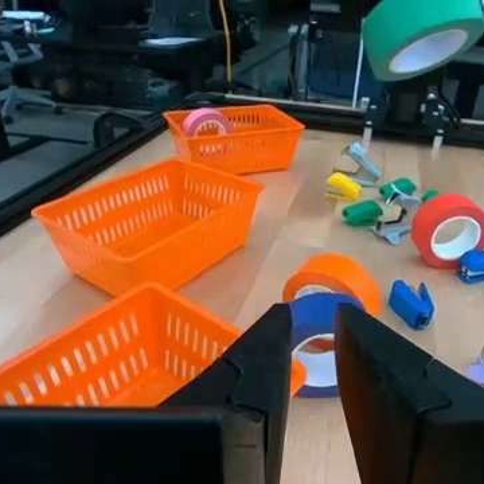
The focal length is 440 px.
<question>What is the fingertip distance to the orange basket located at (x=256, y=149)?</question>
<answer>That's about 43.7 cm.</answer>
